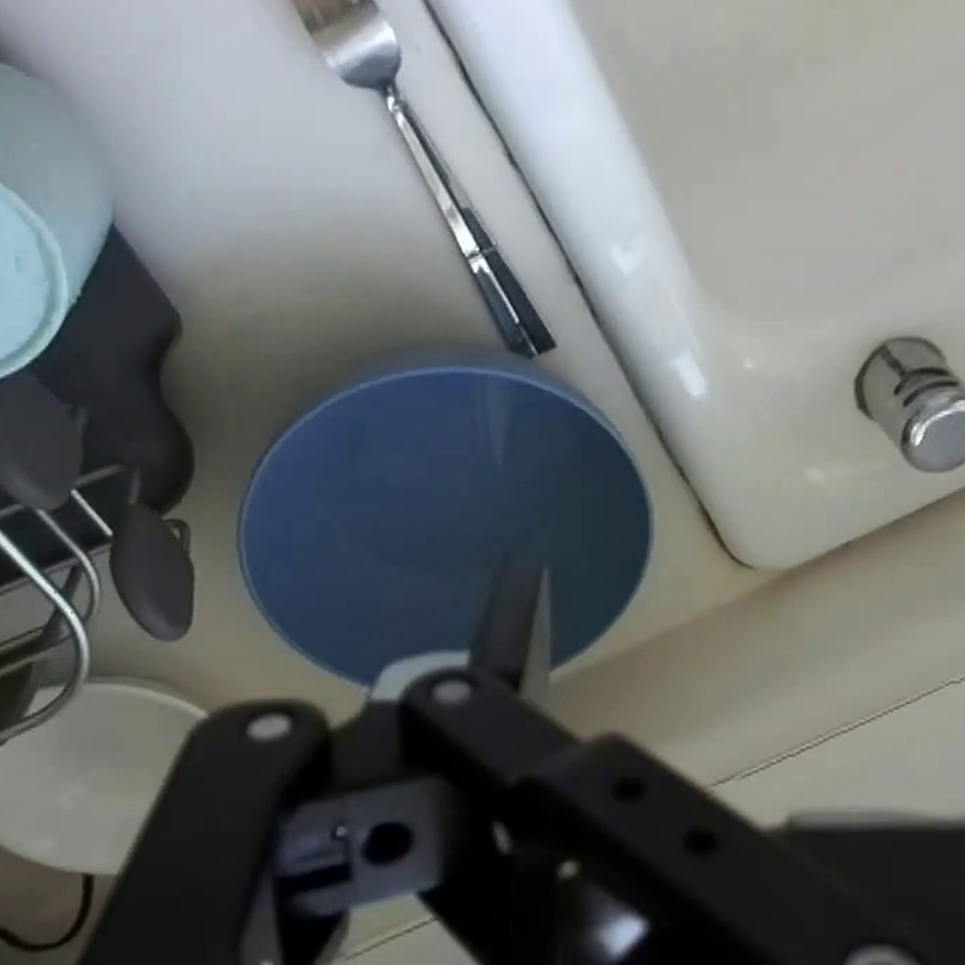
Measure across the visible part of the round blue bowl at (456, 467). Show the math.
True size ≈ 16.5 cm
Edges: (239, 535), (645, 490)
Apparent size = √((645 - 239)² + (535 - 490)²) = 408 px
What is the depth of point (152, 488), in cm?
41.4
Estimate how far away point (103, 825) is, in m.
0.52
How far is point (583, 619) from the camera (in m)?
0.46
